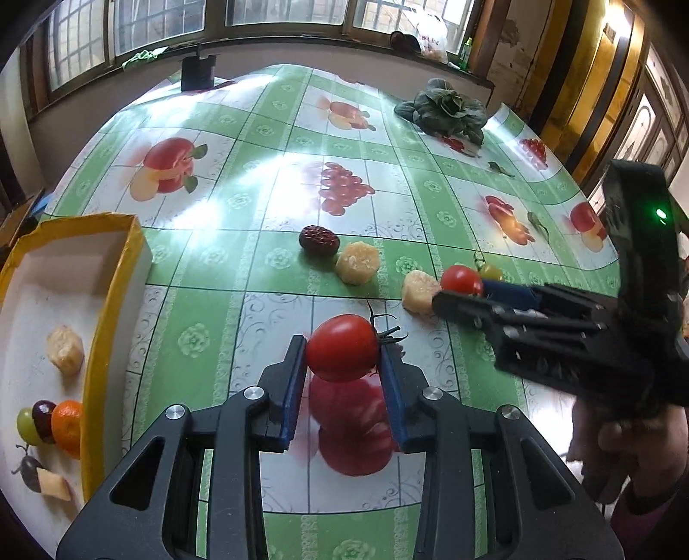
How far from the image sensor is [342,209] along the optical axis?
0.759 ft

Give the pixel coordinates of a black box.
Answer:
(197, 71)

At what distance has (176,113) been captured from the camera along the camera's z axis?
0.236 meters

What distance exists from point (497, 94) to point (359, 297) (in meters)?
1.519

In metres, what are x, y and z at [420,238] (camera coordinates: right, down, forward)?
(0.070, -0.038, 0.225)

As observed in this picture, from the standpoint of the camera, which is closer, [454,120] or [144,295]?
[144,295]

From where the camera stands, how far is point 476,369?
160 mm

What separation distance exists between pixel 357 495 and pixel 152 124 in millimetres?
406

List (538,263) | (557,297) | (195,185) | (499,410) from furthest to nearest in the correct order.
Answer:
(538,263) > (195,185) > (557,297) > (499,410)

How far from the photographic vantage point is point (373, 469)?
4.58 inches

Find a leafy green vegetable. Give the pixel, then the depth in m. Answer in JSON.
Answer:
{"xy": [448, 110], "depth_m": 0.371}

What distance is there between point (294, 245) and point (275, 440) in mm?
154

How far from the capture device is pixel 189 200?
0.212 meters

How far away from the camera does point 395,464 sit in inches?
4.69

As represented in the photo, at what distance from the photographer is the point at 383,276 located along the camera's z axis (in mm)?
194

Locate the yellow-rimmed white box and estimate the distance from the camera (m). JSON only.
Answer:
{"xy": [113, 310], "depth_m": 0.109}

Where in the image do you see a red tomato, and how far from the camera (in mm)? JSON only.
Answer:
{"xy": [342, 347], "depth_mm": 103}

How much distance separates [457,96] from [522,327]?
46.0cm

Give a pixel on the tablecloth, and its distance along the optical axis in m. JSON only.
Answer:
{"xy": [240, 267], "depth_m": 0.181}

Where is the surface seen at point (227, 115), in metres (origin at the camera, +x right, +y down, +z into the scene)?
(-0.143, -0.208, 0.262)

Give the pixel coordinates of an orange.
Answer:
(67,422)

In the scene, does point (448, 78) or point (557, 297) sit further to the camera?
point (448, 78)

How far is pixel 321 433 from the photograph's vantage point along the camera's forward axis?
126 mm
